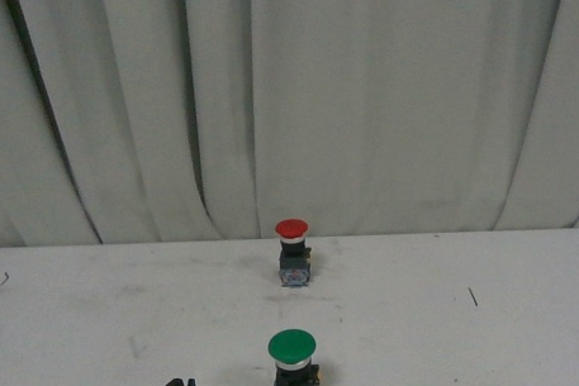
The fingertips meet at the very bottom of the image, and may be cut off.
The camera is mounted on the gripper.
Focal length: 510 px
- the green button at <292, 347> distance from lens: 15.8 in.
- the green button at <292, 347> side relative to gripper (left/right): Left.
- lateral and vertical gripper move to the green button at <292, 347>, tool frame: 1.7 in left and 7.3 in down.
